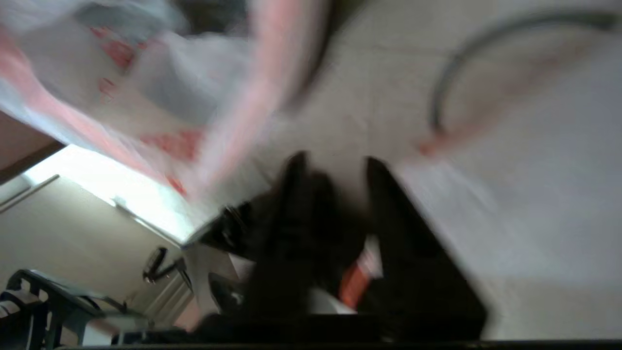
depth at the spot at column 366, row 102 - 51.3 cm.
depth at the spot at column 468, row 46 - 39.8 cm.
depth at the spot at column 337, row 85 - 51.3 cm.
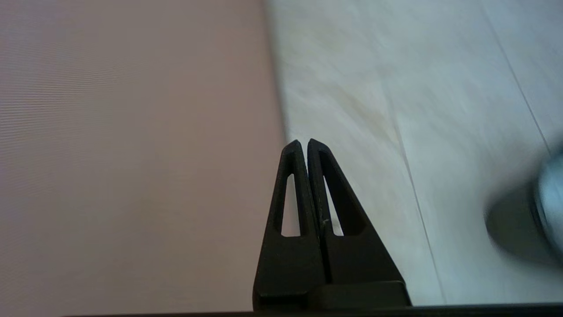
depth at the spot at column 480, row 178 - 67.6 cm.
depth at the spot at column 516, row 69 - 73.6 cm.
depth at the spot at column 539, row 281 - 58.2 cm.
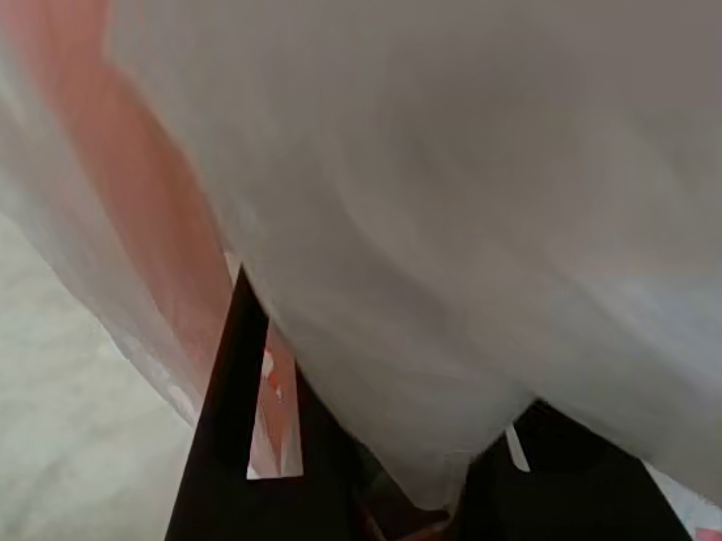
depth at the spot at column 26, row 284 - 38.9 cm.
depth at the spot at column 75, row 350 - 41.3 cm.
depth at the spot at column 86, row 460 - 44.8 cm.
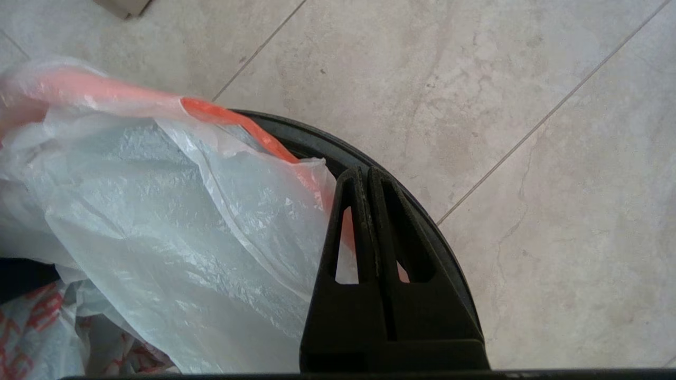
depth at the spot at column 279, row 101 - 42.0 cm.
depth at the spot at column 518, row 276 - 39.6 cm.
depth at the spot at column 603, row 48 - 39.1 cm.
